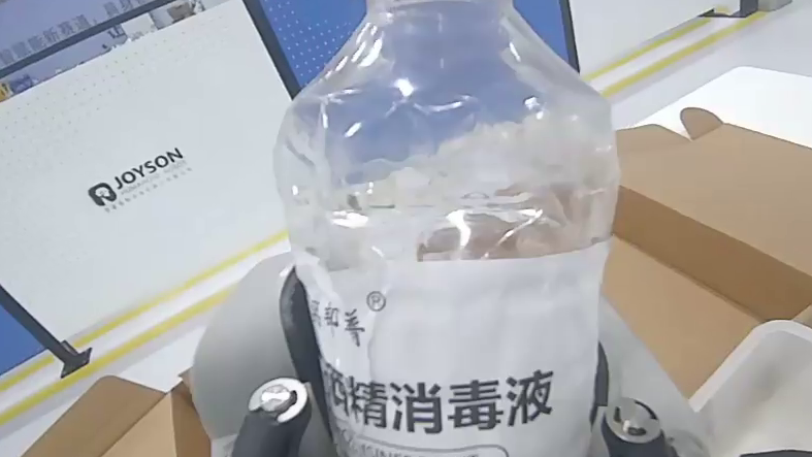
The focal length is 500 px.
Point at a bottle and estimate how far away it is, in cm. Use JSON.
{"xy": [446, 223], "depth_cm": 7.9}
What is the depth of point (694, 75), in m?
2.473
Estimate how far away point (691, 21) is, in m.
3.052
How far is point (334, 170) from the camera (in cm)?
8.3
